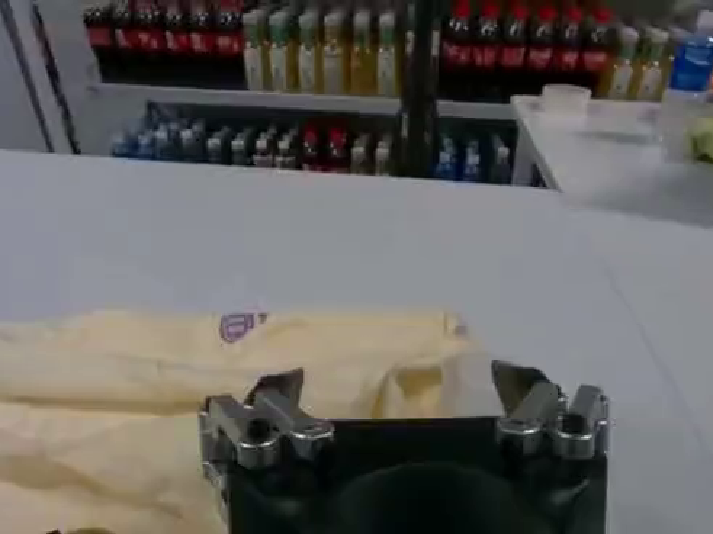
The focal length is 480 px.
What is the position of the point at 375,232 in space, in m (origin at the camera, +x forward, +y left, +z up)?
(0.510, -0.021, 0.036)

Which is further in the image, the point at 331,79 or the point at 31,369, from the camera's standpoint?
the point at 331,79

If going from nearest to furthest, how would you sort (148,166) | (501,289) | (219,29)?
(501,289) → (148,166) → (219,29)

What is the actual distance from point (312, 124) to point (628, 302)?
3.973ft

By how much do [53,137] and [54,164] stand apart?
5.878ft

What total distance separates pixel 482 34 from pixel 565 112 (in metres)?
0.388

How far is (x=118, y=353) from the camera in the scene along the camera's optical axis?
352 millimetres

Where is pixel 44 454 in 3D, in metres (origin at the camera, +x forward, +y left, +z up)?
(0.280, 0.176, -0.106)

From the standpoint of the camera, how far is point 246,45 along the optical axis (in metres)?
1.306

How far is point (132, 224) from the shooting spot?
0.522 meters

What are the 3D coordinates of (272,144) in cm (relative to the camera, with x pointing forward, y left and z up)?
(144.8, 24.7, 36.1)

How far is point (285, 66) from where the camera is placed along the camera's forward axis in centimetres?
131.6

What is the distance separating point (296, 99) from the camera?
132.6cm

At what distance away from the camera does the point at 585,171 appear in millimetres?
683

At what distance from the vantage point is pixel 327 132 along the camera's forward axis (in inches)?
56.61

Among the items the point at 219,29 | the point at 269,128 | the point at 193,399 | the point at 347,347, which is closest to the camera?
the point at 193,399

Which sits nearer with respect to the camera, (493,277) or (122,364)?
(122,364)

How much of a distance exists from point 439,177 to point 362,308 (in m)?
1.048

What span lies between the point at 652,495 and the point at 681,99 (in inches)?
29.06

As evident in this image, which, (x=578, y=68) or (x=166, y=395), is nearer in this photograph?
(x=166, y=395)

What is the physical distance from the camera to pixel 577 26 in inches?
46.56

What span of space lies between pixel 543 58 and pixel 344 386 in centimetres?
119.3

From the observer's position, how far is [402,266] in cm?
45.3
